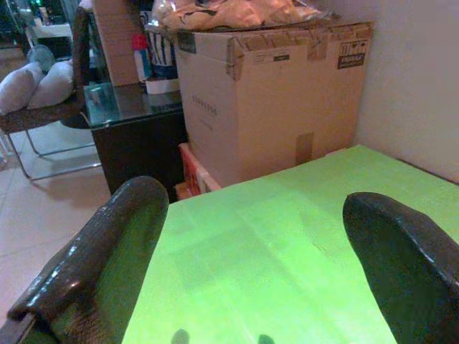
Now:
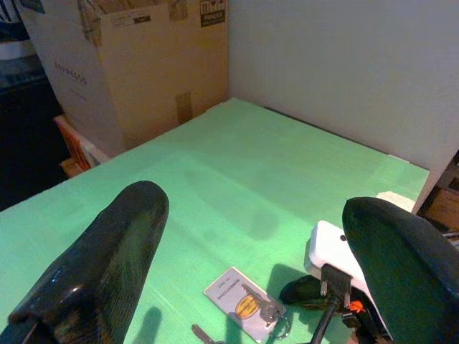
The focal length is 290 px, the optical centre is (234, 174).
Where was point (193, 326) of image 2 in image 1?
out of view
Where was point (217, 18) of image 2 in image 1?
[355, 61]
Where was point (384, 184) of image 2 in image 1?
out of view
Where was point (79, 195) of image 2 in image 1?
[191, 216]
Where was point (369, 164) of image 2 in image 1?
out of view
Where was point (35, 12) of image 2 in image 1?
[188, 53]
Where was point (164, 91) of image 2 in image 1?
[287, 129]
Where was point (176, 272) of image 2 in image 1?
[280, 327]
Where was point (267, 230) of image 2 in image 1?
hidden
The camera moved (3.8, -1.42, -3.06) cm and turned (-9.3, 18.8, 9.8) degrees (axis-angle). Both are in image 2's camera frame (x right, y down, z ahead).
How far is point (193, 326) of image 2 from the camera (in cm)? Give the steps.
Match in image 1: out of view, so can't triangulate
Depth: about 30.1 cm
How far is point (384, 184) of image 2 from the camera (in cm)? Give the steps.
Match in image 1: out of view, so can't triangulate
Depth: about 49.3 cm
